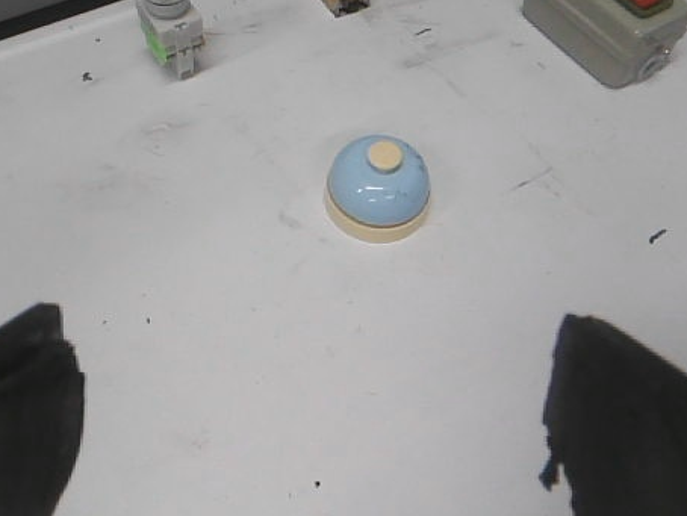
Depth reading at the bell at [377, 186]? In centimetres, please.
Around 40.6 centimetres.
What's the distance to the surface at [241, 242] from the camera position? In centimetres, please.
Around 42.2 centimetres.
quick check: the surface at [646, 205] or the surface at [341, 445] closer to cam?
The surface at [341, 445].
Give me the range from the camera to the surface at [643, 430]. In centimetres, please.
Around 8.8 centimetres.
